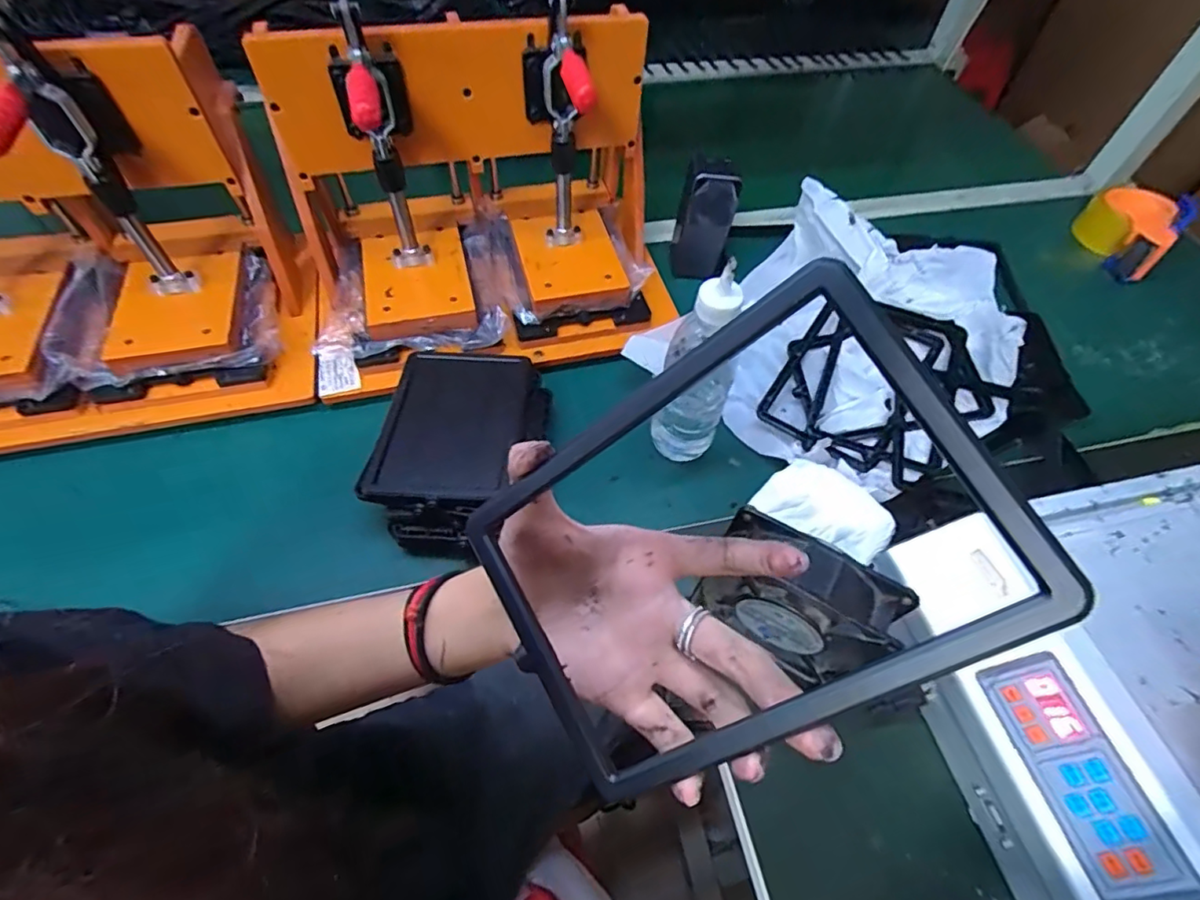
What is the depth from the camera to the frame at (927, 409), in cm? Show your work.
Opposite edges: (544, 685), (985, 448)
Actual size across the view ≈ 16.6 cm
Apparent size = sqrt((985 - 544)^2 + (685 - 448)^2) = 501 px
Focal length ≈ 550 px
Depth = focal length * actual size / apparent size = 550 * 16.6 / 501 = 18.2 cm
